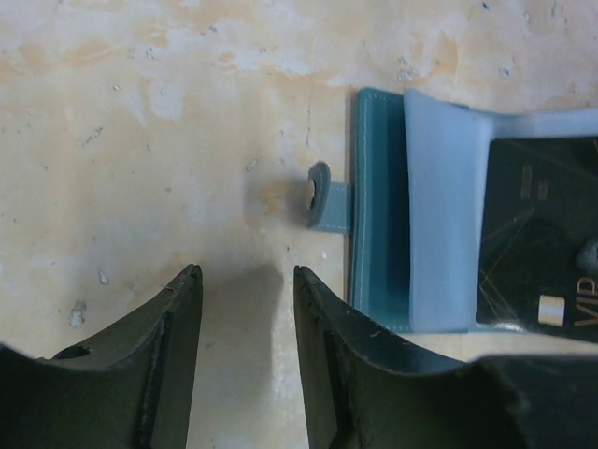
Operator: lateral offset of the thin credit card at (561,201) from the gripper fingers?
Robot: 0.132 meters right
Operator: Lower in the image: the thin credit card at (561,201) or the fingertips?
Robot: The fingertips
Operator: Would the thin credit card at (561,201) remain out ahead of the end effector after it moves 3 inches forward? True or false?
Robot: False
